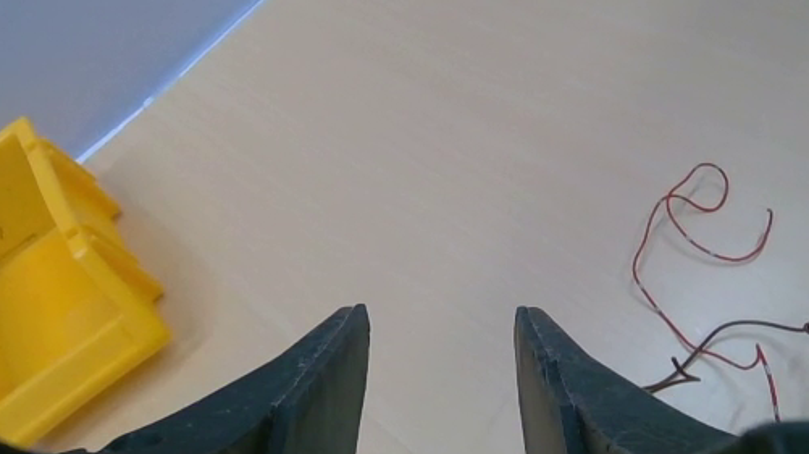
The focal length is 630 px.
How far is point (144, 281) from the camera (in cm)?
38.6
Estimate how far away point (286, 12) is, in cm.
52.8
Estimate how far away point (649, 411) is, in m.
0.084
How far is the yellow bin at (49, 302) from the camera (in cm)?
38.5
